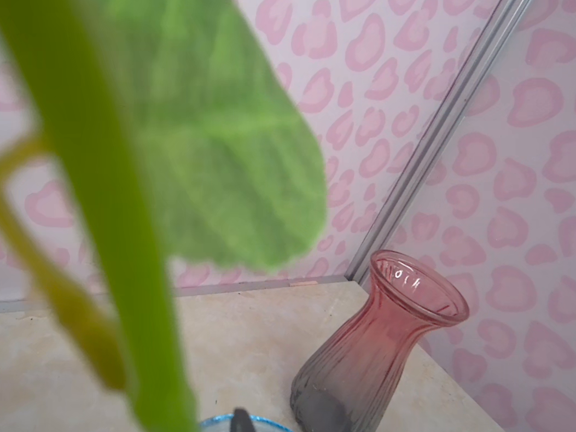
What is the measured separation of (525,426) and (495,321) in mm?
152

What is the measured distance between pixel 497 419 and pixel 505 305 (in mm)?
179

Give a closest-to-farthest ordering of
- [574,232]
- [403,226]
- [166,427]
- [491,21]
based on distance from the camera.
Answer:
[166,427] → [574,232] → [491,21] → [403,226]

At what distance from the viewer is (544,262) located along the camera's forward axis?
0.671 meters

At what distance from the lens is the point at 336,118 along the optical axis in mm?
613

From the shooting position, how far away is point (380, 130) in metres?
0.690

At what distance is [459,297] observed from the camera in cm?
41.8

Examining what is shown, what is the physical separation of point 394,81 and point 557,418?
1.771 feet

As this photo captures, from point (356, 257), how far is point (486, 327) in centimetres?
25.1

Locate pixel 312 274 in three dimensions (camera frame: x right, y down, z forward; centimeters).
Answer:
(4.2, 11.5, 80.2)

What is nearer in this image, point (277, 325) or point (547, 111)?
point (277, 325)

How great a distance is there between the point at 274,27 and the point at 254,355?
412 millimetres

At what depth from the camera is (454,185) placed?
763mm

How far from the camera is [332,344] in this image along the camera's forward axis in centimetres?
44.5

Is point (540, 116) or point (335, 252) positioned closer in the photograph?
point (540, 116)

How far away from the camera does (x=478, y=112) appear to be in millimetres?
736

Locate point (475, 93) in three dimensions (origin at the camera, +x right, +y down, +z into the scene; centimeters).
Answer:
(31.6, -20.0, 73.9)

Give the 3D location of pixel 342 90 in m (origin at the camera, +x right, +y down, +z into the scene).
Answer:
(0.075, -0.177, 0.591)

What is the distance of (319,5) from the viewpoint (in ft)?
1.630

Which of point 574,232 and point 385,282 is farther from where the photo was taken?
point 574,232

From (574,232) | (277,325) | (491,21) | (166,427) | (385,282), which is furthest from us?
(491,21)

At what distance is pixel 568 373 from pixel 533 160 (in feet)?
0.996

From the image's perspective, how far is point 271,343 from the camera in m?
0.558
